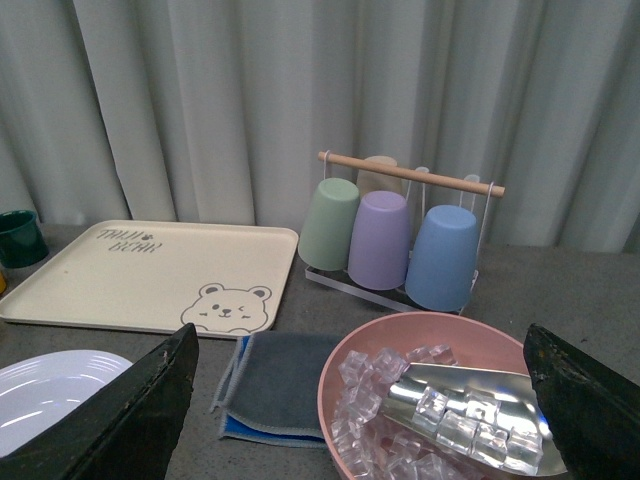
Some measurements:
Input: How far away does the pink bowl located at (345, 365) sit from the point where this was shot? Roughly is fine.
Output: Approximately 0.35 meters.
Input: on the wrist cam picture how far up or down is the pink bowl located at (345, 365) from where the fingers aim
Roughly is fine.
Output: Down 0.20 meters.
